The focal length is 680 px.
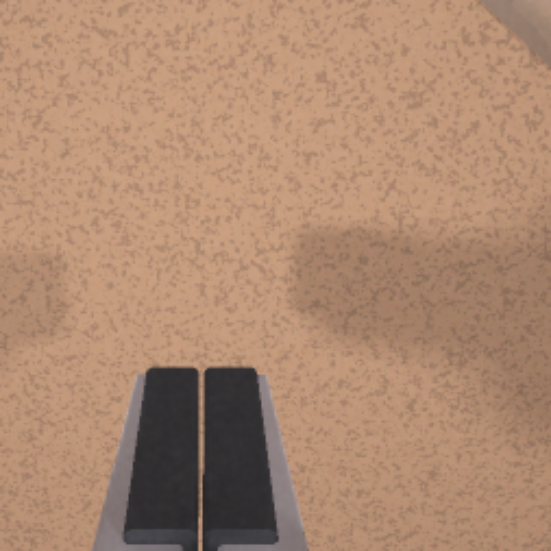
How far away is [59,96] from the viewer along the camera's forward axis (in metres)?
0.148

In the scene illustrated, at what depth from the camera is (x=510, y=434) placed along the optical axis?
0.200 m

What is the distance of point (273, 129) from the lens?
15.5 centimetres

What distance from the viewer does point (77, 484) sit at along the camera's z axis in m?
0.201

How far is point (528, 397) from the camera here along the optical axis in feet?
0.639

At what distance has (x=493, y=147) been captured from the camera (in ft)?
0.527

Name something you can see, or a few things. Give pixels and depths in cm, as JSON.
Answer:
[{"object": "box", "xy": [277, 223], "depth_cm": 16.6}]
